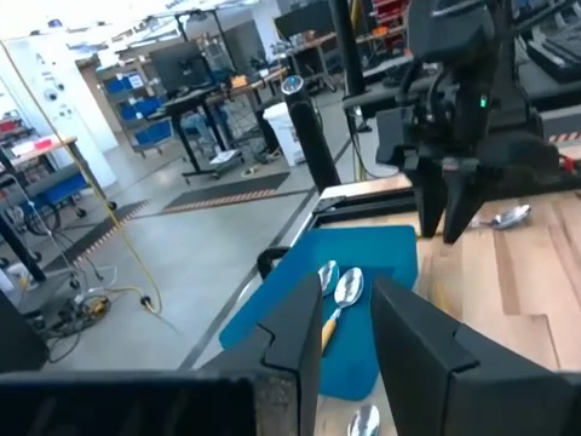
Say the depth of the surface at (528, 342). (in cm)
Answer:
38.9 cm
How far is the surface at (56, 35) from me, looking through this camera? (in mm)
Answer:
5282 mm
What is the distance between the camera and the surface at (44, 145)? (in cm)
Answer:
430.0 cm
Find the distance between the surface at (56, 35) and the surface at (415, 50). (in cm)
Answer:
631.4 cm
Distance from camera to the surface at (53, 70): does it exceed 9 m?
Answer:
No
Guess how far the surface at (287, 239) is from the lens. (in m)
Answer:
2.775 m
